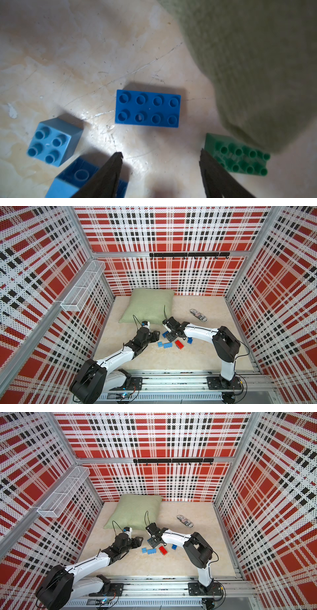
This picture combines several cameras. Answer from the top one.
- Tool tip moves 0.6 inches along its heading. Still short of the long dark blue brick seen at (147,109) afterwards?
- Yes.
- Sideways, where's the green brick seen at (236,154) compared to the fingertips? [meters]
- 0.082 meters right to line up with the green brick seen at (236,154).
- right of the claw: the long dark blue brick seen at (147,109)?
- No.
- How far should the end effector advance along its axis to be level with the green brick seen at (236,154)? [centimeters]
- Estimated 1.9 centimeters.
